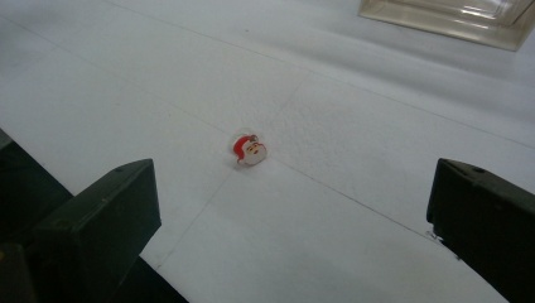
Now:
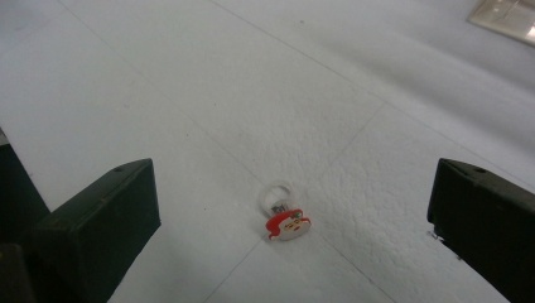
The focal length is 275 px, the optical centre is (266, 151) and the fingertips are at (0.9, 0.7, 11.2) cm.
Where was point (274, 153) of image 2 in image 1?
[236, 114]
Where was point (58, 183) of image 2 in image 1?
[68, 165]
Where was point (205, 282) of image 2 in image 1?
[195, 205]
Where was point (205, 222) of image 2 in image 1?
[190, 168]
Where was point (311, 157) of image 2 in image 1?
[262, 112]
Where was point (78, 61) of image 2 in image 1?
[73, 80]
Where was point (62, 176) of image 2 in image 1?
[70, 160]
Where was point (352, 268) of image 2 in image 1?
[298, 173]
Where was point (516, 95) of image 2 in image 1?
[395, 55]
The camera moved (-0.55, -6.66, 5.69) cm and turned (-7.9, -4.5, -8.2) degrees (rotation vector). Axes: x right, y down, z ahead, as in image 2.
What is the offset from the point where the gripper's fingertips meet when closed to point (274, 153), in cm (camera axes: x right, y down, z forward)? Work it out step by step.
Same point in image 1: (236, 114)
Lens distortion: small
Without the rotation = (236, 114) rotated by (7.9, 4.5, 8.2) degrees = (266, 72)
Disparity in y = 72 - 153 = -81 px
Pixels from centre = 72 - 151 = -79 px
Depth = (focal length * move down - pixels from centre * move ahead) / disparity = (275 * (-6.66) - (-79) * 5.69) / (-81) = (-1831.5 - (-449.51)) / (-81) = -1381.99 / (-81) = 17.1 cm
Right of the camera = (x - centre x) * depth / focal length = (274 - 266) * 17.1 / 275 = 0.5 cm
Down from the camera = (y - centre y) * depth / focal length = (153 - 151) * 17.1 / 275 = 0.1 cm
From the fingertips = (right, down, depth) - fingertips = (0.5, 0.1, 17.1) - (0.9, 0.7, 11.2) = (-0.4, -0.6, 5.9) cm
Is that point where the fingertips would close? no
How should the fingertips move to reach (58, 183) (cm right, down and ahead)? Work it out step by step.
Same point in image 1: (68, 165)
Lens distortion: small
Without the rotation = (68, 165) rotated by (7.9, 4.5, 8.2) degrees = (100, 102)
Disparity in y = 102 - 183 = -81 px
Pixels from centre = 102 - 151 = -49 px
Depth = (focal length * move down - pixels from centre * move ahead) / disparity = (275 * (-6.66) - (-49) * 5.69) / (-81) = (-1831.5 - (-278.81)) / (-81) = -1552.69 / (-81) = 19.2 cm
Right of the camera: about -14.7 cm
Down from the camera: about 2.3 cm
From the fingertips = (right, down, depth) - fingertips = (-14.7, 2.3, 19.2) - (0.9, 0.7, 11.2) = (-15.6, 1.6, 8.0) cm
Is that point where the fingertips would close? no
